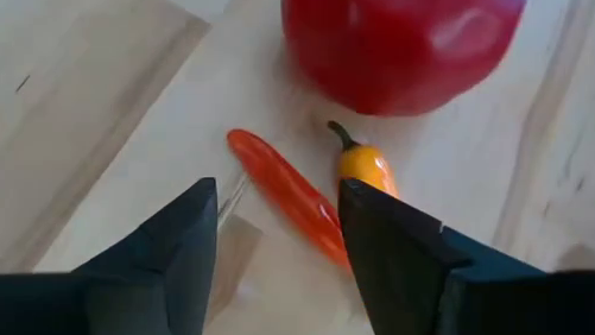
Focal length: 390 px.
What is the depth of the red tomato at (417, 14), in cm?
9.8
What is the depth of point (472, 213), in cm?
12.9
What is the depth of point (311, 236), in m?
0.12
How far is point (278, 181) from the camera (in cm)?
12.3
